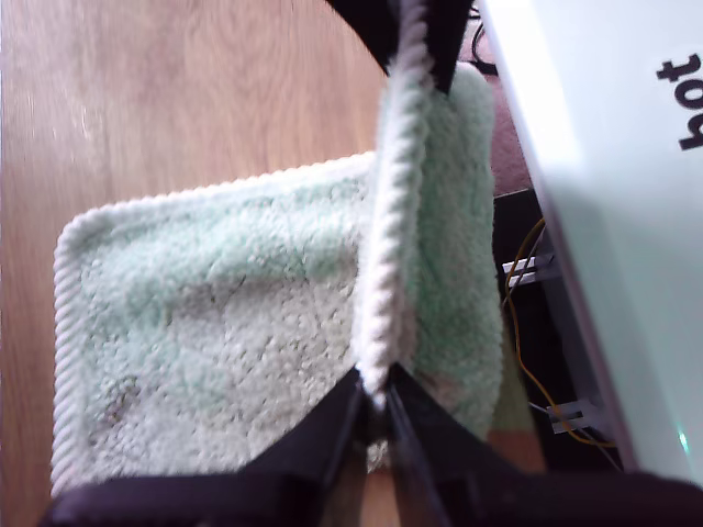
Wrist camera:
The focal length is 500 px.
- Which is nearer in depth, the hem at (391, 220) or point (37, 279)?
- the hem at (391, 220)
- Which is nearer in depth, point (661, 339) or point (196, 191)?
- point (661, 339)
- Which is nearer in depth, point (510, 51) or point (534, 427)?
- point (534, 427)
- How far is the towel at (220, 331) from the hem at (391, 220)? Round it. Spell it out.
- twelve centimetres
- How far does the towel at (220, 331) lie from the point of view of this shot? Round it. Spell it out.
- twenty-two centimetres
